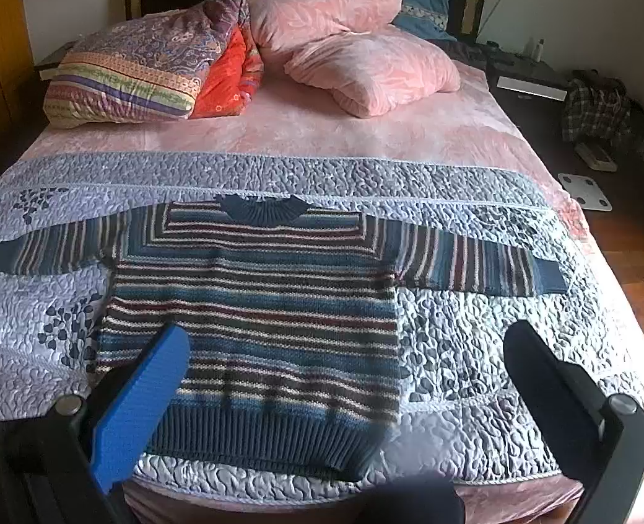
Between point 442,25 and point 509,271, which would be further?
point 442,25

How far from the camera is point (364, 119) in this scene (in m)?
1.08

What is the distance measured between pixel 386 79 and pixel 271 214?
22.41 inches

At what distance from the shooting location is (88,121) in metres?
0.97

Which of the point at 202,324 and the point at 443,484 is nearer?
the point at 443,484

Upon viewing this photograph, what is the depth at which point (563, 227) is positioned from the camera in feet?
2.62

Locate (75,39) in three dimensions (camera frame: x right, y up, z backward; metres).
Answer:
(-1.600, 1.331, -1.723)

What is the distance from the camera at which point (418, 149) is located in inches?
38.89

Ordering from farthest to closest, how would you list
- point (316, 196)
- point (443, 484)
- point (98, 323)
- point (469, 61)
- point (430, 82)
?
point (469, 61) → point (430, 82) → point (316, 196) → point (98, 323) → point (443, 484)

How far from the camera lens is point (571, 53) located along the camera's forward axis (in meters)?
1.67

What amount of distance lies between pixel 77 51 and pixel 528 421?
1537 mm

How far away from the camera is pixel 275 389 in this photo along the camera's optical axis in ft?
1.78

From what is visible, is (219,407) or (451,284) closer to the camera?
(219,407)

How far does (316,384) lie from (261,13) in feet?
3.70

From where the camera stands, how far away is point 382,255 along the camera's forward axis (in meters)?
0.72

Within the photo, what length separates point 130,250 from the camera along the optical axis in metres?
0.70

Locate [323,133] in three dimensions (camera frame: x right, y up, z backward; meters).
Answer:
(0.002, 0.359, -1.023)

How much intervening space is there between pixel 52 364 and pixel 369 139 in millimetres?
938

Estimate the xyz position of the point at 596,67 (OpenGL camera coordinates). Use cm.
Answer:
(171.8, 117.7, -168.8)

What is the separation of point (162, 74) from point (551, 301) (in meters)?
1.11

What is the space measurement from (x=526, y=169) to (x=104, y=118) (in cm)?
126.7

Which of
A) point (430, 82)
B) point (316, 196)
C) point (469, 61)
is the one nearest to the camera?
point (316, 196)

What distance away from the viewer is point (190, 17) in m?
1.00
